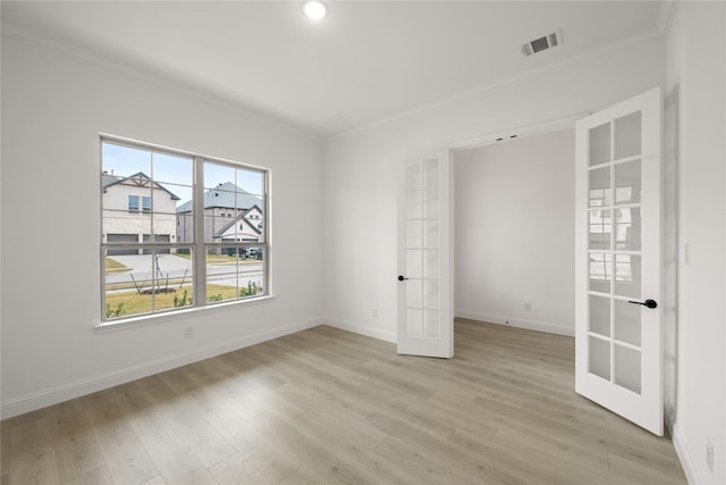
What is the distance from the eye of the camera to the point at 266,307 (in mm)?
4090

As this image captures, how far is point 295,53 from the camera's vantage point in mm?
2674

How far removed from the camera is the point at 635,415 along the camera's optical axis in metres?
2.13

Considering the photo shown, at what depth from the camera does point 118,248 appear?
291 cm

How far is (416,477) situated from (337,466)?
1.55 feet

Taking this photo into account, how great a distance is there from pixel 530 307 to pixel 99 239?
5.46 metres

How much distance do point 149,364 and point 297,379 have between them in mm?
1533

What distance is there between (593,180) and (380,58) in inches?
83.8

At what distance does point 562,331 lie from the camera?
14.0ft

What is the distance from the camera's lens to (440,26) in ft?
7.70

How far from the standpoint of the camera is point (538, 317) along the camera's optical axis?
4516mm

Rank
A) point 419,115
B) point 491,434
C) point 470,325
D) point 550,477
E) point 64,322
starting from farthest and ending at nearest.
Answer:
point 470,325
point 419,115
point 64,322
point 491,434
point 550,477

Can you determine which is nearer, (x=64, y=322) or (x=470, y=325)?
(x=64, y=322)

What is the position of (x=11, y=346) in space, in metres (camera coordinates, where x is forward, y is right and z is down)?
(2.31, -2.73, 0.81)

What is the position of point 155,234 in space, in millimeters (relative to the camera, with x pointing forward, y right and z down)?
(3178, -2211, -85)

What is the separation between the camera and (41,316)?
2.44m

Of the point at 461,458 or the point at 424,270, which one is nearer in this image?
the point at 461,458

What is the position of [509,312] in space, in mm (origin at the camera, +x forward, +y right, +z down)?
(4789, 2365, 1132)

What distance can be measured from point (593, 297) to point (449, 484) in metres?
1.87

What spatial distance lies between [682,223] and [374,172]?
3112mm

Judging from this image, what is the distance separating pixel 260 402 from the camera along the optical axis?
2.52m

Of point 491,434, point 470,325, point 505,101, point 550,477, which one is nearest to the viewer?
point 550,477

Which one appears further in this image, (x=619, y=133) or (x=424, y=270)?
(x=424, y=270)
